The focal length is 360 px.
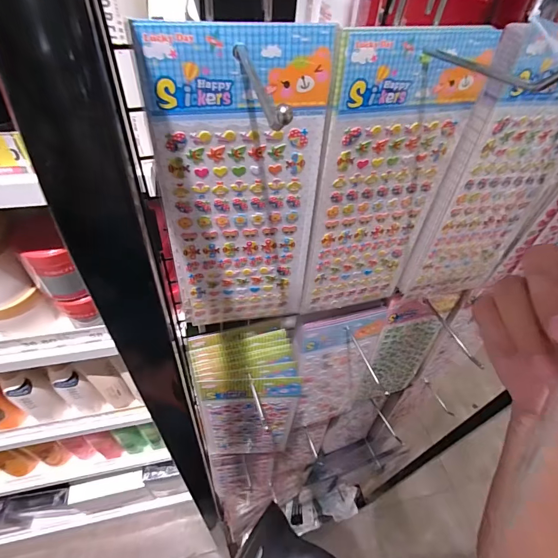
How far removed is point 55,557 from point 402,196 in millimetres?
1613

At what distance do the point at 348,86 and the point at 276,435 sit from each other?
39.9 cm

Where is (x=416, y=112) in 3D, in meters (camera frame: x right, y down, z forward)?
(0.088, -0.107, 0.230)

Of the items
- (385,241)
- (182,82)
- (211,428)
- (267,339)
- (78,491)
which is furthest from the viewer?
(78,491)

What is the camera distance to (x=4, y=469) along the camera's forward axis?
35.76 inches

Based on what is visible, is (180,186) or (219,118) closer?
(219,118)

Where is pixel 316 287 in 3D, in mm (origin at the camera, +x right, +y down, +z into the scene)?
(35, 8, 332)

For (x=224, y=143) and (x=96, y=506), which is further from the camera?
(x=96, y=506)

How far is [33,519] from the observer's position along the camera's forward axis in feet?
3.861

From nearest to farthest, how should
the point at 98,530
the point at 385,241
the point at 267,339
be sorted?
the point at 385,241 → the point at 267,339 → the point at 98,530

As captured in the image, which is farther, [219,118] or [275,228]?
[275,228]

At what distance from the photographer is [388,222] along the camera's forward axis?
29.8cm

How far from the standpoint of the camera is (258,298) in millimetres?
325

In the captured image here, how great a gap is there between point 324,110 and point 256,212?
8.0 cm

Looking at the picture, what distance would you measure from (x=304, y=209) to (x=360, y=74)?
0.297 feet

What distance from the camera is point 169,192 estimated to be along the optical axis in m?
0.229

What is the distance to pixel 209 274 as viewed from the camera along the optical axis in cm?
29.0

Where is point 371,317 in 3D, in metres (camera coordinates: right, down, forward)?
(0.106, 0.044, 0.413)

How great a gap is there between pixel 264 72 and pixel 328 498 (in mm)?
1369

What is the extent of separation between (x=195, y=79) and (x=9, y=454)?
3.502ft

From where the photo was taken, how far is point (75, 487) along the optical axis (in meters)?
1.086

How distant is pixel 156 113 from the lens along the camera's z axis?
0.633 feet

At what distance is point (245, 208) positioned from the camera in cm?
25.0
